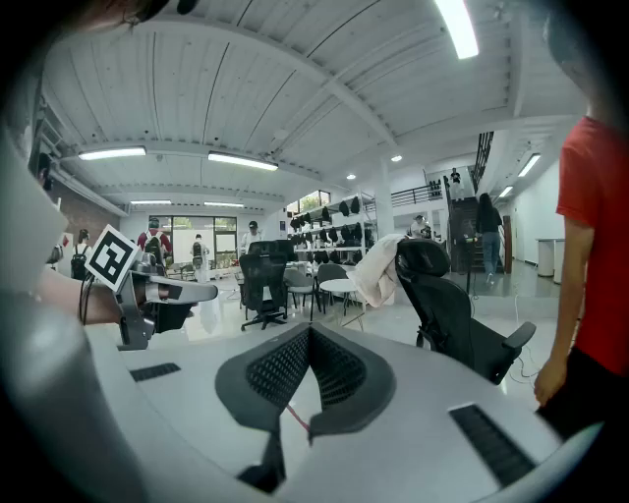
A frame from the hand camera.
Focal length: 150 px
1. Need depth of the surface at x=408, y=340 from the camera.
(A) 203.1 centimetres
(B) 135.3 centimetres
(B) 135.3 centimetres
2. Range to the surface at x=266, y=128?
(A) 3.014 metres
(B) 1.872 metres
(B) 1.872 metres
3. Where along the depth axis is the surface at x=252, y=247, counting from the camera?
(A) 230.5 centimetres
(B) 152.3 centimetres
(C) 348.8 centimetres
(B) 152.3 centimetres
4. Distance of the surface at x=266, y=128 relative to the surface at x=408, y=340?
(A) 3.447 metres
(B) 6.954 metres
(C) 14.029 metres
(A) 3.447 metres
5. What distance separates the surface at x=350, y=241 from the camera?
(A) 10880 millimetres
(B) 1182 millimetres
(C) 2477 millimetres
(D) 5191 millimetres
(C) 2477 millimetres
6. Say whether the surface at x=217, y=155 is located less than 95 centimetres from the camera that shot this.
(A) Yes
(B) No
(B) No
